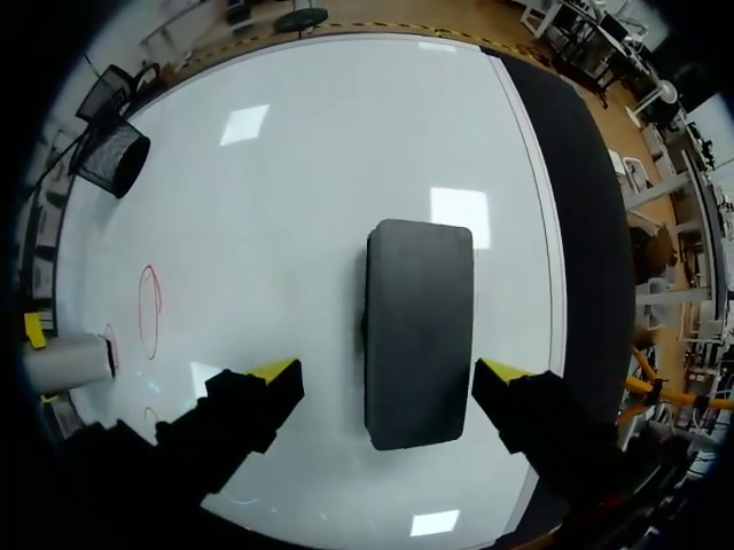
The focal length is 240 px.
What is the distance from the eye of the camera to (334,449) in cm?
13.0

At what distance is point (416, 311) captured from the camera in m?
0.095

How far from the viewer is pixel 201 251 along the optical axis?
0.457ft

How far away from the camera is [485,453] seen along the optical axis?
0.133 m

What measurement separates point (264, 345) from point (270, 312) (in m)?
0.022

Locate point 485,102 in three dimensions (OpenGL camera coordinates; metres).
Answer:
(0.091, 0.155, -0.161)

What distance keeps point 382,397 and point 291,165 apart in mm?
153

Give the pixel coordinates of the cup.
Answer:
[120, 159]

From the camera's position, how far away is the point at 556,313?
0.145 meters

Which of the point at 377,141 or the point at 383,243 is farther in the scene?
the point at 377,141

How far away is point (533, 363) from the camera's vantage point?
0.461 ft

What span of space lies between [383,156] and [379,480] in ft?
0.760

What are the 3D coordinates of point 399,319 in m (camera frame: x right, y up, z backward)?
(0.006, -0.017, -0.095)

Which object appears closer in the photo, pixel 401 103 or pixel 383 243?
pixel 383 243

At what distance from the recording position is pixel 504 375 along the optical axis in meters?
0.079

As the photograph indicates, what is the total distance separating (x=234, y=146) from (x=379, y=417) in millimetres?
213

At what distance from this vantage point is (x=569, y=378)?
0.140m

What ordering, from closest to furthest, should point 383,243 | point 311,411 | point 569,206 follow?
point 383,243 → point 311,411 → point 569,206

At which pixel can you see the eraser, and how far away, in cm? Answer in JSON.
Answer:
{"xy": [418, 331], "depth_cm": 9.6}
